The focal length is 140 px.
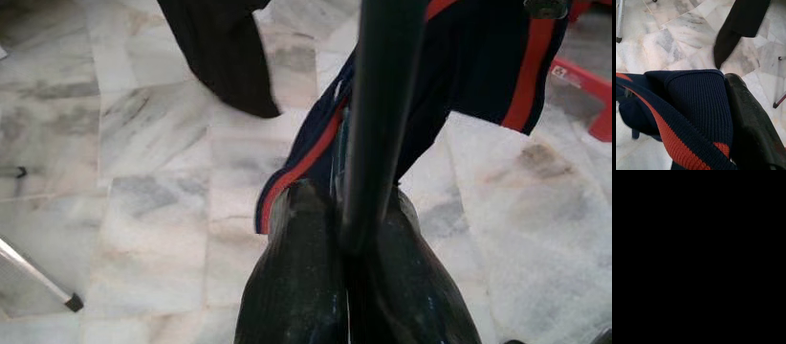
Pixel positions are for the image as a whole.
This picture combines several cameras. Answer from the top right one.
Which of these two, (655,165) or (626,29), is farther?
(626,29)

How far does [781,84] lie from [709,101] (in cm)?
108.1

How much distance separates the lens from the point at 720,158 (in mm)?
62

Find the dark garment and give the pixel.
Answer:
(690, 102)

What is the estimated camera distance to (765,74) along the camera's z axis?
991mm

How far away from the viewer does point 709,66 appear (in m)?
0.907

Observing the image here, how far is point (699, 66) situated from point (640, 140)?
519mm

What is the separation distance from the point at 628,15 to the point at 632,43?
0.713ft

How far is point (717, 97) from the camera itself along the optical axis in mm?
64

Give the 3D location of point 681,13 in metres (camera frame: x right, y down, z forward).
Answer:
(-0.138, -0.515, 1.015)

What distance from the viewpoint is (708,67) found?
35.52 inches

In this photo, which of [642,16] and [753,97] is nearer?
[753,97]

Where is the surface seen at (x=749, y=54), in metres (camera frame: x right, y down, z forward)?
(0.338, -0.216, 1.018)

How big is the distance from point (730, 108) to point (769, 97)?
3.184 ft

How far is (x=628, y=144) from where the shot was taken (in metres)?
0.658

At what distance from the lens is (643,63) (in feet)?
2.649

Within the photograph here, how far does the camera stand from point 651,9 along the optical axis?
3.157 ft
